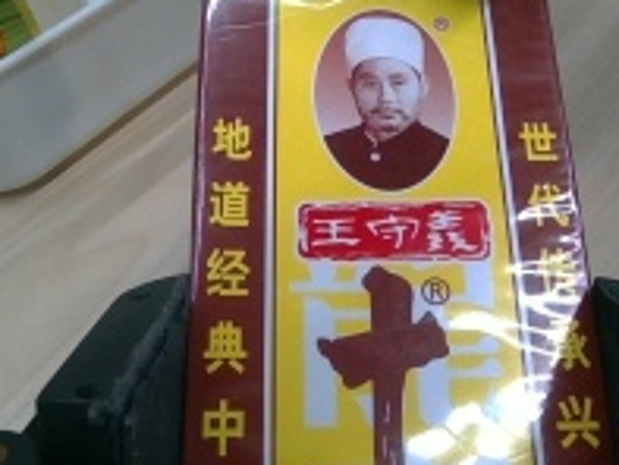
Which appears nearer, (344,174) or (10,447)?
(10,447)

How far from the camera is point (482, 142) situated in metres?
0.094

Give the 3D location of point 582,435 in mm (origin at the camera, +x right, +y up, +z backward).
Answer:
(33, -24, -79)

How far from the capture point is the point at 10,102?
0.648 ft

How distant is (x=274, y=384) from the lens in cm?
8.0

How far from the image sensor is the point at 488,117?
0.313 feet

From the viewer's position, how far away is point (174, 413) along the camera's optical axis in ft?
0.251

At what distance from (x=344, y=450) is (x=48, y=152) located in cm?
17.6

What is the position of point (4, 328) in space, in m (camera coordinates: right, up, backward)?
(-0.089, -0.028, -0.200)

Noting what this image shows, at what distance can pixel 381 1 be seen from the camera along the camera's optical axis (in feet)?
0.336

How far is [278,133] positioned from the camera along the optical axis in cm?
9.4

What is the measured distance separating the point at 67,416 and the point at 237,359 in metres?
0.023

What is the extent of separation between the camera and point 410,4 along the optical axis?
102mm

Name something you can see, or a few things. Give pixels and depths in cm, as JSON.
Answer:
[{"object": "spice box", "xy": [391, 331], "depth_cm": 8.3}]

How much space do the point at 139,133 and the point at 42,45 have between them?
2.14 inches

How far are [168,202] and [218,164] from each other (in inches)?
5.41

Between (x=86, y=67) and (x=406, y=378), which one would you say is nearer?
(x=406, y=378)

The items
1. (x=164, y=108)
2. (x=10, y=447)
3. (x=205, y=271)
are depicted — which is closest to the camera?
(x=10, y=447)
